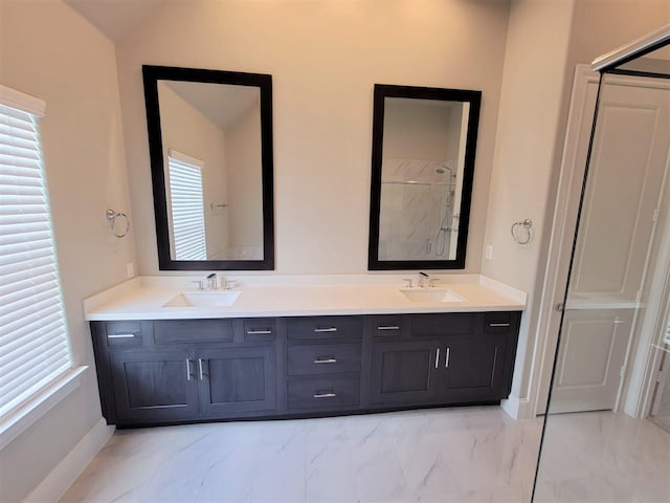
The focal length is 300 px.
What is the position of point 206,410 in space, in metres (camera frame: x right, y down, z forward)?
(-0.88, 1.09, 2.05)

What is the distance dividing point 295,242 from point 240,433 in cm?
142

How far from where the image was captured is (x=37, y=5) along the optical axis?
4.73ft

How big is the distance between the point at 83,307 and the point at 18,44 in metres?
1.34

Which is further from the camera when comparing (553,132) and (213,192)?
(213,192)

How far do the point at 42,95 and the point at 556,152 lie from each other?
2.92 metres

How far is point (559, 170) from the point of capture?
76.7 inches

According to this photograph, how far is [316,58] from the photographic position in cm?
225

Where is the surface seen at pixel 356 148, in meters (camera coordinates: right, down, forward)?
(0.17, -0.82, 2.39)

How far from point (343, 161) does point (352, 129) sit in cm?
26

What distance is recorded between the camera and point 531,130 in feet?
6.89

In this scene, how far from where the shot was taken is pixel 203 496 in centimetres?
161

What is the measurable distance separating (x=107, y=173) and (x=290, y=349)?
66.9 inches

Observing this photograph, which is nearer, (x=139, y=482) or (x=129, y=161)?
(x=139, y=482)

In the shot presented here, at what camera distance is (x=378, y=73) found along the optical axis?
2314 millimetres

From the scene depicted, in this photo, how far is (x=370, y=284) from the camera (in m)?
2.57

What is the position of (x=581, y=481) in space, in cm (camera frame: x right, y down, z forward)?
(147, 137, 178)

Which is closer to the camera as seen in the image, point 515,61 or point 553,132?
point 553,132

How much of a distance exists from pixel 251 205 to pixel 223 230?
298 mm

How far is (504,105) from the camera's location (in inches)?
93.7

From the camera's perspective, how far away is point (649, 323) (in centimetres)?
208
